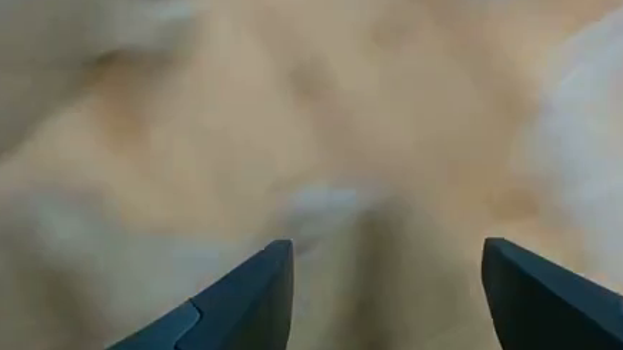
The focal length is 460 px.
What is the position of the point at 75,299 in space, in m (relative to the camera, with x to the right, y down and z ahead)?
(-0.172, 0.091, 0.352)

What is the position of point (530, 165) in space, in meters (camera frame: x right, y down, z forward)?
(0.147, -0.007, 0.299)

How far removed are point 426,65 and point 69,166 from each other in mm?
270

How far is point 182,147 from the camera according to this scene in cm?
34.3

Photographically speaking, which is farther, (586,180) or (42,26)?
(42,26)

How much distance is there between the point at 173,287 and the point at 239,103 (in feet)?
0.458

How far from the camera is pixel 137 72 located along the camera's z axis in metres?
0.353

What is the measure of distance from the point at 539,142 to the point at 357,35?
0.144 meters

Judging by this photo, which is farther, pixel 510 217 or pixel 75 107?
pixel 75 107

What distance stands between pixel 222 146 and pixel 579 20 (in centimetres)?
26.0

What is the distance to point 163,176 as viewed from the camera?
1.131 feet

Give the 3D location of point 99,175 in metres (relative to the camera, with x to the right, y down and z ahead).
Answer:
(-0.154, 0.000, 0.354)

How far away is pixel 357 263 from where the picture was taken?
12.42 inches

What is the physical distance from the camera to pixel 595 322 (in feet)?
0.204

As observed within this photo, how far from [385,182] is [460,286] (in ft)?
0.286

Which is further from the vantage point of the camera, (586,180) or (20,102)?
(20,102)

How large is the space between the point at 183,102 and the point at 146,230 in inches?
3.80

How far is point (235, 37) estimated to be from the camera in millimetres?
341

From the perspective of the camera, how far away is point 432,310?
0.305 m

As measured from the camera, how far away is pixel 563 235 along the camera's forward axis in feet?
0.958

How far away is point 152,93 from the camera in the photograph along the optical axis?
35.0 cm
